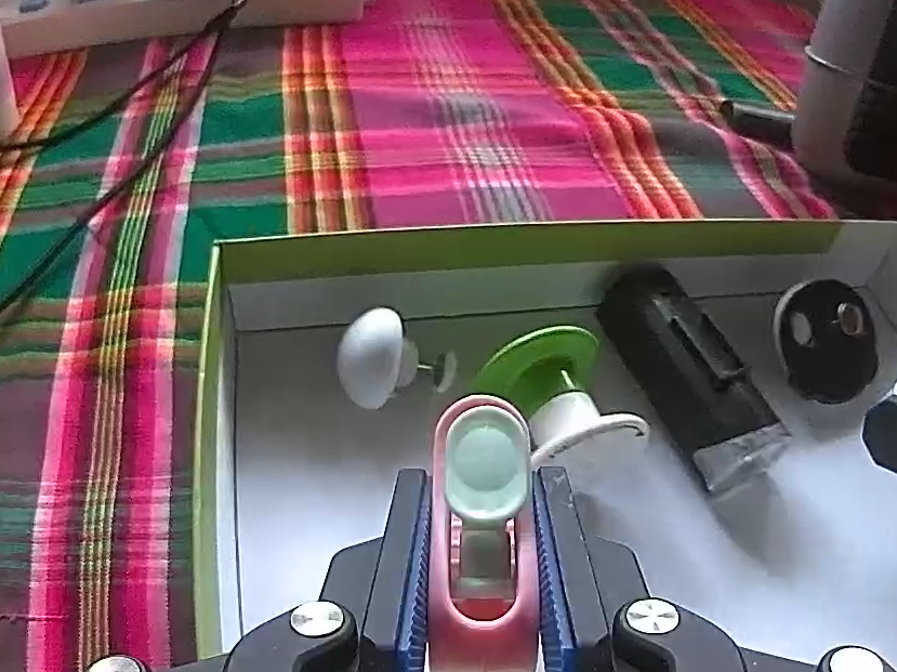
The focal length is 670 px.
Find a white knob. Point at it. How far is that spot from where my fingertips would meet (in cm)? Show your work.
Where the fingertips would meet: at (477, 492), depth ≈ 13.1 cm
White knob: at (378, 358), depth ≈ 16.1 cm
Ahead = object depth - fingertip depth = 16.1 - 13.1 = 3.0 cm
Right of the fingertips ≈ -2.4 cm
Down from the fingertips ≈ -2.5 cm
Distance = √(ahead² + right² + down²) = √(3.0² + (-2.4)² + (-2.5)²) = 4.6 cm
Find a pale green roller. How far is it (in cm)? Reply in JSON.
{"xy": [486, 466], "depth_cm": 11.2}
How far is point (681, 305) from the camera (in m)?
0.189
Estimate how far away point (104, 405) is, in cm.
16.6
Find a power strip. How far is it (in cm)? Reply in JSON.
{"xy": [177, 1], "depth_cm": 30.2}
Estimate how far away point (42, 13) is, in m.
0.284
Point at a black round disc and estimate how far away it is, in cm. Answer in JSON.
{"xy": [832, 337], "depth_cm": 19.4}
